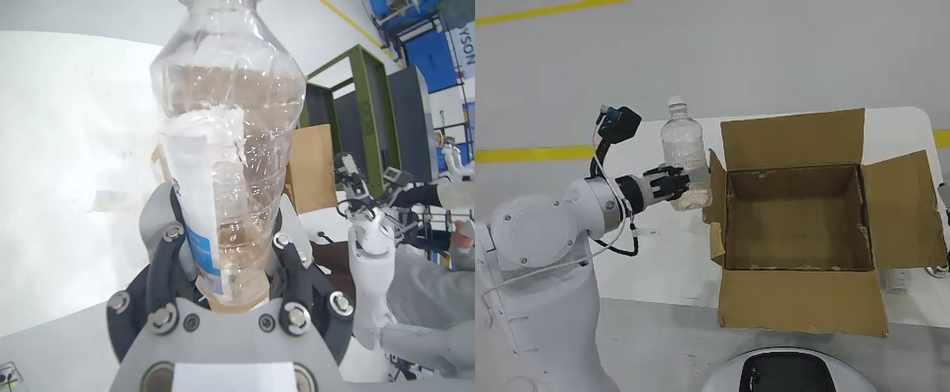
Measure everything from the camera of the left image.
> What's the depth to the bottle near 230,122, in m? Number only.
0.063
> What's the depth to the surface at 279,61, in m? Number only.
0.062
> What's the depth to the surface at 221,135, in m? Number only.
0.064
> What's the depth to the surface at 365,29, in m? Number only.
2.920
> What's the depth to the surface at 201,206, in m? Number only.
0.076
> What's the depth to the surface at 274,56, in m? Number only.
0.061
